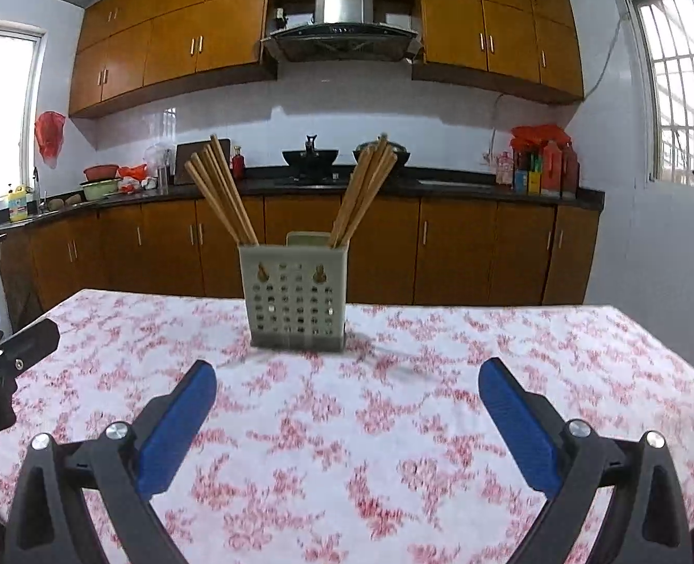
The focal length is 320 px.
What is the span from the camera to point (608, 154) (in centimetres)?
126.1

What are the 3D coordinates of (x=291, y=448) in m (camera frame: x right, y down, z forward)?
(-0.049, 0.148, 0.253)

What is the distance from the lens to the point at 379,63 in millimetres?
1684

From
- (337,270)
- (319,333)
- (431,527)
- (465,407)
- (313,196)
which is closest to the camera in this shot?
(431,527)

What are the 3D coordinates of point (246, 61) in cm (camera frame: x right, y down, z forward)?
(-55.3, -119.7, 137.1)

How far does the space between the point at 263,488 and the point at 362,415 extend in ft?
0.408

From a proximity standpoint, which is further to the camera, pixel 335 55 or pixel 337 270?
pixel 335 55

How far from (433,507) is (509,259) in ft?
5.198

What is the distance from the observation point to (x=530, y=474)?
0.066 m

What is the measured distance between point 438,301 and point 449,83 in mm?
1397

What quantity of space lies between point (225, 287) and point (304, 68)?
145.7cm

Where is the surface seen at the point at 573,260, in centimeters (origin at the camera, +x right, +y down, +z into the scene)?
(131.8, -11.6, 151.0)

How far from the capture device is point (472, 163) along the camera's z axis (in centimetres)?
187.9

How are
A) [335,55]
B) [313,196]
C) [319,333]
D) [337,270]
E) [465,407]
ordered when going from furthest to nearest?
[335,55] → [313,196] → [319,333] → [337,270] → [465,407]

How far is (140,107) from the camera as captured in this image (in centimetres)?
176.2

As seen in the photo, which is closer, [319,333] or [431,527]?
[431,527]

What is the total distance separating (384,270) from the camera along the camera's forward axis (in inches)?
61.82

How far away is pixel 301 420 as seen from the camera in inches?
11.31

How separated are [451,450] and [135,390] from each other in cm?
34.3

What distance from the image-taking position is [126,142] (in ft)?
6.053

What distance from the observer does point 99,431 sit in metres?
0.223

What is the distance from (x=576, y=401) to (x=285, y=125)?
6.671 feet

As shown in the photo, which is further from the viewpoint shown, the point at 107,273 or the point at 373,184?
the point at 107,273
